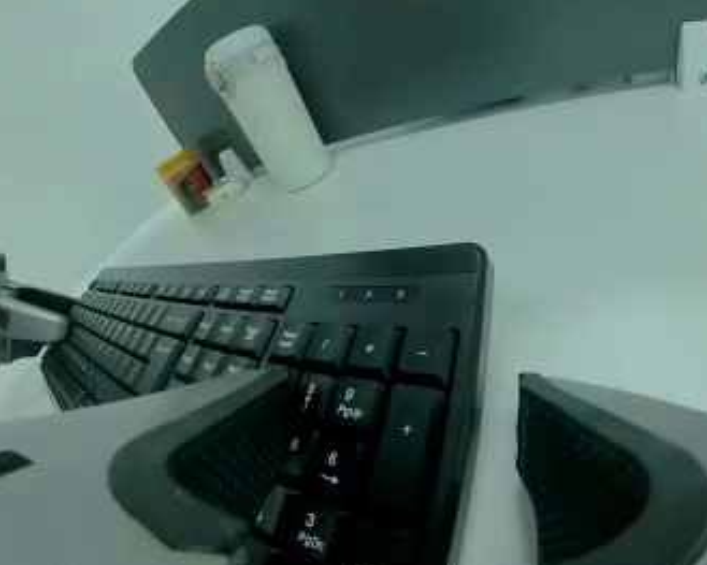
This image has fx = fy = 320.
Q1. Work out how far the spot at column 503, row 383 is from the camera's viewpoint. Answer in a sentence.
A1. Looking through the camera, the spot at column 503, row 383 is about 0.125 m away.

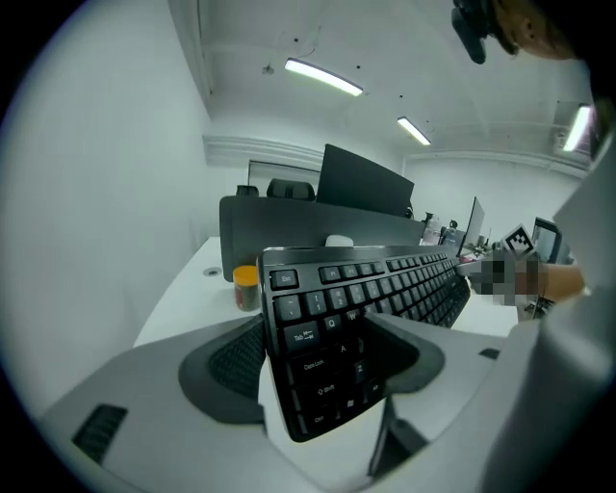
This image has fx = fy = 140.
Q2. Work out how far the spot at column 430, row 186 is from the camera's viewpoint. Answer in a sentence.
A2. Looking through the camera, the spot at column 430, row 186 is about 3.017 m away.

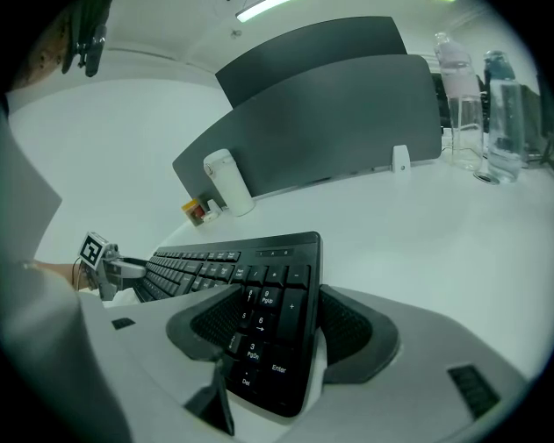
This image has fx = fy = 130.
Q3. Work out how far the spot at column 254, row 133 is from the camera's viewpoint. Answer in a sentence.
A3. Looking through the camera, the spot at column 254, row 133 is about 0.294 m away.

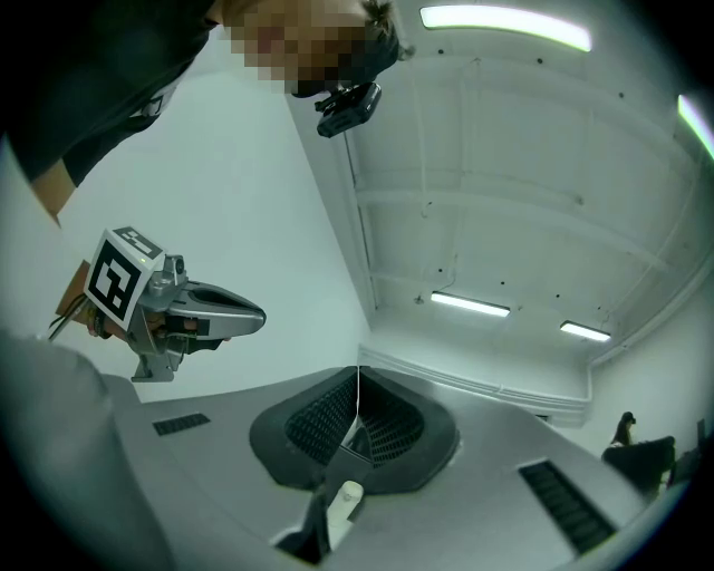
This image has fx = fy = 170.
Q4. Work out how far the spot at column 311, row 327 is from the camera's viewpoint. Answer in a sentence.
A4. Looking through the camera, the spot at column 311, row 327 is about 1.674 m away.

